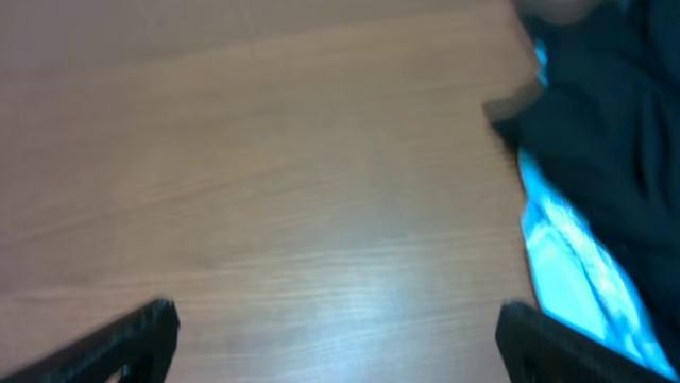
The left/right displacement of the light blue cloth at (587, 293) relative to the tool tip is 22.4 centimetres to the right.
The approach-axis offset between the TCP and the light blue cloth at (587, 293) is 17.1 centimetres.
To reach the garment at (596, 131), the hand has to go right.
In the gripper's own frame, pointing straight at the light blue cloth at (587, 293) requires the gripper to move down.
